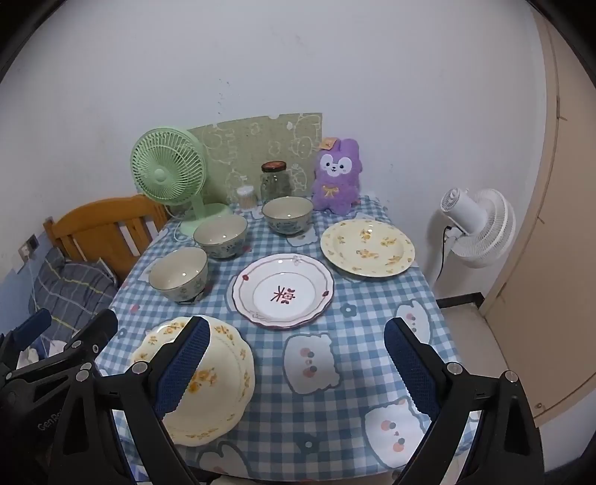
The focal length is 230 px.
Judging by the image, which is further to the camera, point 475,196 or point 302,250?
point 475,196

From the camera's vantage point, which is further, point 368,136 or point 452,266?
point 452,266

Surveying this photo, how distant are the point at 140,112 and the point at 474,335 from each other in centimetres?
185.9

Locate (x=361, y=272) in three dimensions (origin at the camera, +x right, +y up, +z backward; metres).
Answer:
(0.118, -0.029, -0.404)

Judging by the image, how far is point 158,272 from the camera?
39.7 centimetres

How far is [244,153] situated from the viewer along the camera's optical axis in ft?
2.106

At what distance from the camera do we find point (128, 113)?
50.0cm

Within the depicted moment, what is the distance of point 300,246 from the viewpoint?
1.744ft

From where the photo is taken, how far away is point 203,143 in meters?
0.612

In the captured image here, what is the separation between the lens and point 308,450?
0.679ft

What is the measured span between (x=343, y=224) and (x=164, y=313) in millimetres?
441

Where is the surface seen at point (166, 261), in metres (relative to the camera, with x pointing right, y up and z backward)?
(-0.266, -0.011, -0.418)

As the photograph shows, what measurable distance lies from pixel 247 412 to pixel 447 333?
338 millimetres

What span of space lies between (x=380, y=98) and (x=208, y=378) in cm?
78.5

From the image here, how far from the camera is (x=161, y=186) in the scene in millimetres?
468

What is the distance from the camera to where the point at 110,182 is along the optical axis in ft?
2.119

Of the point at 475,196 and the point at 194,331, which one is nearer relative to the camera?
the point at 194,331

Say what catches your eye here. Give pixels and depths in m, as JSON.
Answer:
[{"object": "white floor fan", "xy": [477, 227], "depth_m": 0.562}, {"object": "white plate", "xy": [282, 291], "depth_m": 0.419}, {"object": "large cream plate", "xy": [222, 376], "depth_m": 0.287}]
